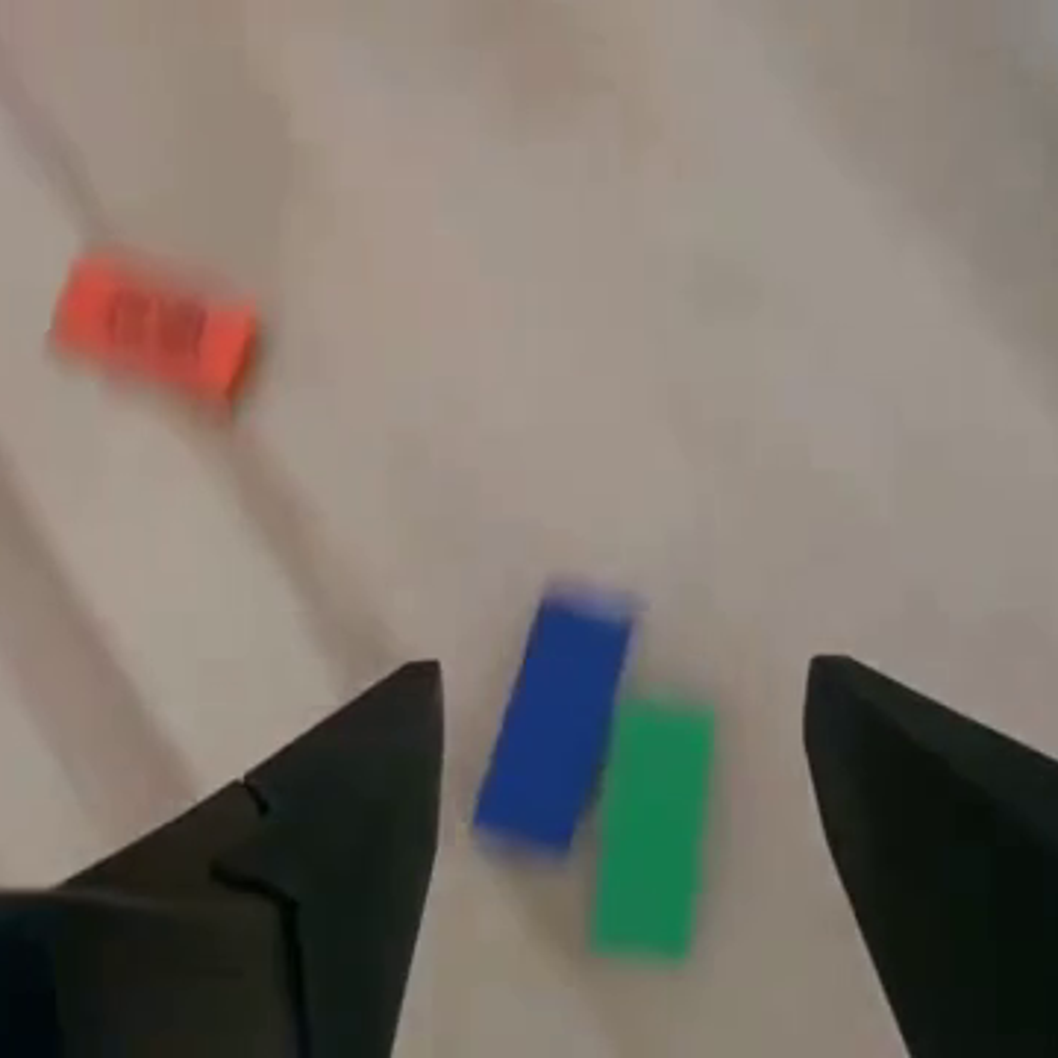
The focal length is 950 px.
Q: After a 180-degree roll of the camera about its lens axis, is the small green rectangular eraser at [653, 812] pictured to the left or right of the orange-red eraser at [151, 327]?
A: left
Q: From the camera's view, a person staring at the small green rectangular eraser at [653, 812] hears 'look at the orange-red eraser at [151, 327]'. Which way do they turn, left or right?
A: left
